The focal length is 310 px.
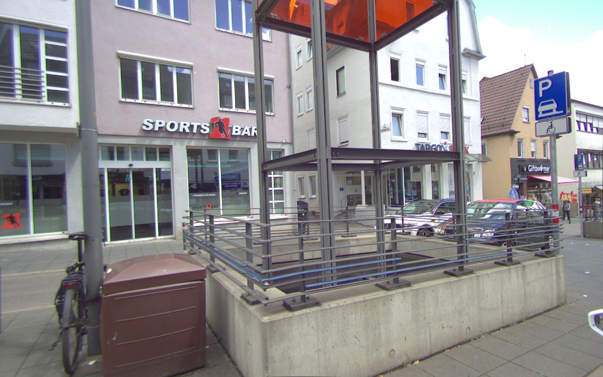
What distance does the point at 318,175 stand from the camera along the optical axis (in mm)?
3264

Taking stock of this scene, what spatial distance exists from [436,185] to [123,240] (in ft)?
54.6

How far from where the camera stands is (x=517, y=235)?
3.83 metres

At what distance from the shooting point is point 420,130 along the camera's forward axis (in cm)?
1794

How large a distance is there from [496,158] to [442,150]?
23.0 meters

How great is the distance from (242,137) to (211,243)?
4.40 metres

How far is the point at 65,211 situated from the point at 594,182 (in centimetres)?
3885

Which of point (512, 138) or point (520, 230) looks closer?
point (520, 230)

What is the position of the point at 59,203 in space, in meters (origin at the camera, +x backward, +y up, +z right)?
(-9.68, -0.39, -7.65)

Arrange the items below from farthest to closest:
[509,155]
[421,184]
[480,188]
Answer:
[480,188]
[509,155]
[421,184]

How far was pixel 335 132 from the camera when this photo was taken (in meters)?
19.0

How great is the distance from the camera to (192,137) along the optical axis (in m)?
11.4

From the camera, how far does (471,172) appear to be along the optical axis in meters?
20.3

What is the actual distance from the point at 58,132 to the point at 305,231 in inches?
341

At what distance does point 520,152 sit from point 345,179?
14503mm

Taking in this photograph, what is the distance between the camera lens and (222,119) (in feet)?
38.9

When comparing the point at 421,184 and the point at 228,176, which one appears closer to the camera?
the point at 421,184

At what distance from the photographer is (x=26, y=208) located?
9101mm

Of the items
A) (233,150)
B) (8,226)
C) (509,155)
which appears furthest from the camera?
(509,155)

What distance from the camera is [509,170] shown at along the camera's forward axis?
23.0m

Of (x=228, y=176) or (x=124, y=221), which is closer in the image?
(x=124, y=221)

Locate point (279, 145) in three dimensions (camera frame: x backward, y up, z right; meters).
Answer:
(-13.29, 1.87, -1.06)

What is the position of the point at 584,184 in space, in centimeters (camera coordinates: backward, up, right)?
(-2825, 53, 2561)
